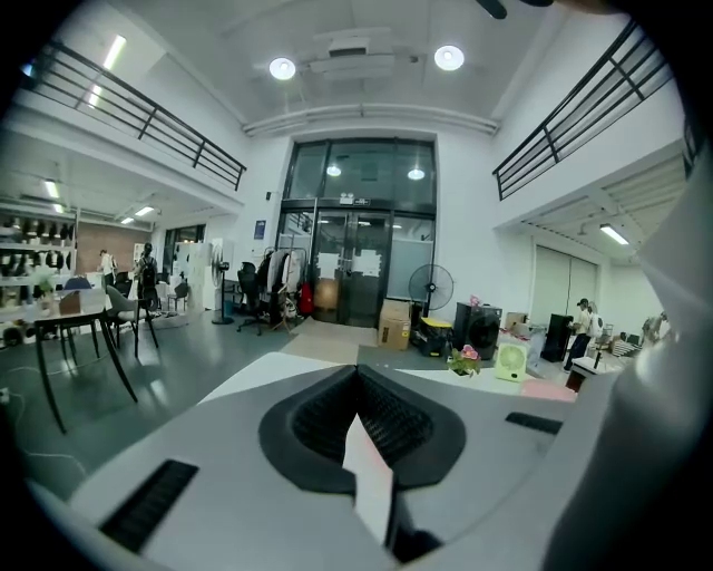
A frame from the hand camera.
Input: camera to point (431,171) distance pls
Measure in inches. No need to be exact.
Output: Somewhere near 142in.
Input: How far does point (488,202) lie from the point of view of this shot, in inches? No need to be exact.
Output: It's 123in away.
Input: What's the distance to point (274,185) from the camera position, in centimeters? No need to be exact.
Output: 382cm from the camera.
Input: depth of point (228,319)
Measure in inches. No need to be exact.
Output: Close to 120in.
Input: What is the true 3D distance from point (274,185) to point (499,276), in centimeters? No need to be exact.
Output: Best guess: 588cm.
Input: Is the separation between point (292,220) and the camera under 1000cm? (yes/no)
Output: yes
